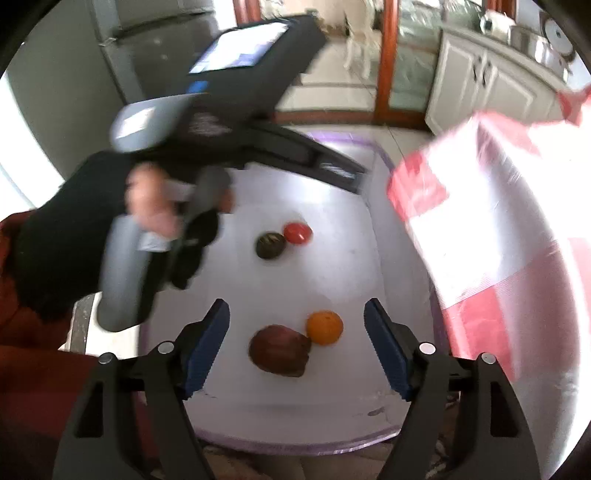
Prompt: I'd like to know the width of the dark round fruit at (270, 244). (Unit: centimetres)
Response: 4.6 centimetres

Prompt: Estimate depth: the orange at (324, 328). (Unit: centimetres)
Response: 25.3 centimetres

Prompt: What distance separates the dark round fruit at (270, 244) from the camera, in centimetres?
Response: 31.9 centimetres

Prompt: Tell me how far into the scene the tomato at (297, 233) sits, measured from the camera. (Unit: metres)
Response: 0.324 metres

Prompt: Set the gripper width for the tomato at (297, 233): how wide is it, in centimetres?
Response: 4.3 centimetres

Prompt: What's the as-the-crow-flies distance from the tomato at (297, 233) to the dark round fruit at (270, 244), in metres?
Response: 0.042 metres

